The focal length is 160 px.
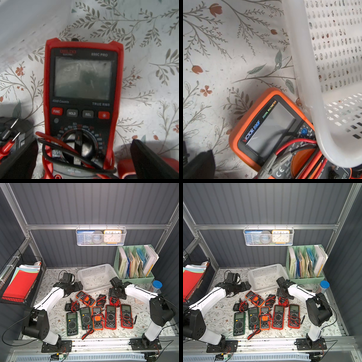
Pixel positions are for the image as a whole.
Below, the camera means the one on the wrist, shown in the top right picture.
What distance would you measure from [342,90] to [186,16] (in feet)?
0.806

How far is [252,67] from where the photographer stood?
22.1cm

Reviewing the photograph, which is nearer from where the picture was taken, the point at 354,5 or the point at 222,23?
the point at 222,23

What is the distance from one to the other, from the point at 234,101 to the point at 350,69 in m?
0.194

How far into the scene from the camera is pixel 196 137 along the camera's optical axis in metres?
0.206

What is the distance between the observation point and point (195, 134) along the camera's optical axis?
20.5 centimetres

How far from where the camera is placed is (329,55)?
0.841 ft

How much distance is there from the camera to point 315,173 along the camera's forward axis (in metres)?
0.195

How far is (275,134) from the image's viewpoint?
193 mm

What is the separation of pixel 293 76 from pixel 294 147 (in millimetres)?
92

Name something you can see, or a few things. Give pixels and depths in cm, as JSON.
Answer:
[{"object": "orange multimeter", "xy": [273, 136], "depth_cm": 19.3}]

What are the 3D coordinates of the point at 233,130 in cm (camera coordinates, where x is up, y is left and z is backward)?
(-4.1, 4.2, -19.0)

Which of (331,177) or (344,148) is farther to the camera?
(331,177)

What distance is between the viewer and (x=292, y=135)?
7.79 inches

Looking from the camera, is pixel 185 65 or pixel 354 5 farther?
pixel 354 5

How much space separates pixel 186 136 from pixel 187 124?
1.3 centimetres

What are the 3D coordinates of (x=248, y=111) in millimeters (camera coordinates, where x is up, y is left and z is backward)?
(-23, 26, -192)

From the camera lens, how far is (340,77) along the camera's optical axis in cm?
26.0
